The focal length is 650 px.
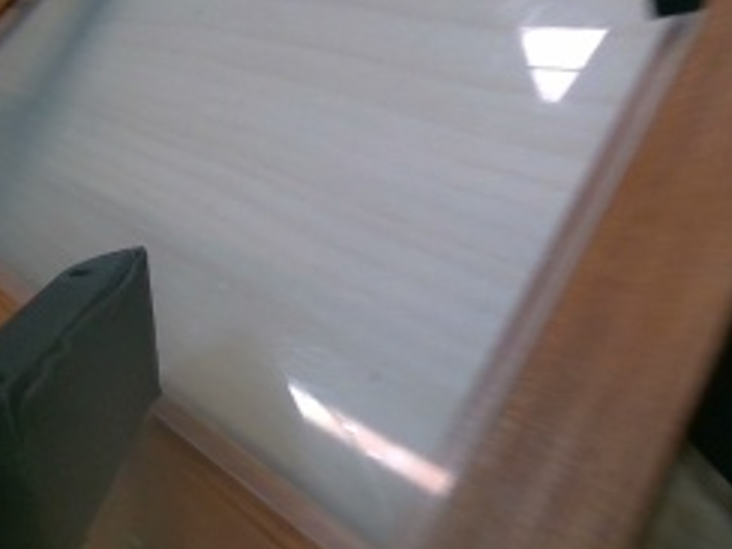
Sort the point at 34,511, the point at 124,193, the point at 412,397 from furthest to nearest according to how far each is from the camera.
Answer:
the point at 124,193 > the point at 412,397 > the point at 34,511

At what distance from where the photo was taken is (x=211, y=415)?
148mm

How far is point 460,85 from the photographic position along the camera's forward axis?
0.475 feet

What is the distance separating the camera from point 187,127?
0.19m

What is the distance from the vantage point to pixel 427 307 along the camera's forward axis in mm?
131

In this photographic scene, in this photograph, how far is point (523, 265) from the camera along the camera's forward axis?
123mm

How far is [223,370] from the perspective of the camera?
0.498 feet

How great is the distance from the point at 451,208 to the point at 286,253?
0.139 feet

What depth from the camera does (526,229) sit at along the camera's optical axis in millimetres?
125

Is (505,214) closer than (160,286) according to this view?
Yes

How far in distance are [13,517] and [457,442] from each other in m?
0.07

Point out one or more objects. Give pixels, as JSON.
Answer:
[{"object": "clear pane", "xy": [316, 160]}]

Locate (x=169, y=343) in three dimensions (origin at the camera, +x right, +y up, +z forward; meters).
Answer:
(-0.050, -0.017, 0.164)

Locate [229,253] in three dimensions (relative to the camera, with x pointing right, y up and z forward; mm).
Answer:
(-35, 5, 164)

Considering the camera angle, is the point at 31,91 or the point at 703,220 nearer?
the point at 703,220

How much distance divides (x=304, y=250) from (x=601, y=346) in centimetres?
9.3

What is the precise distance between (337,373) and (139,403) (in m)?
0.05

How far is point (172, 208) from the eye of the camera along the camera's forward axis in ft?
0.60
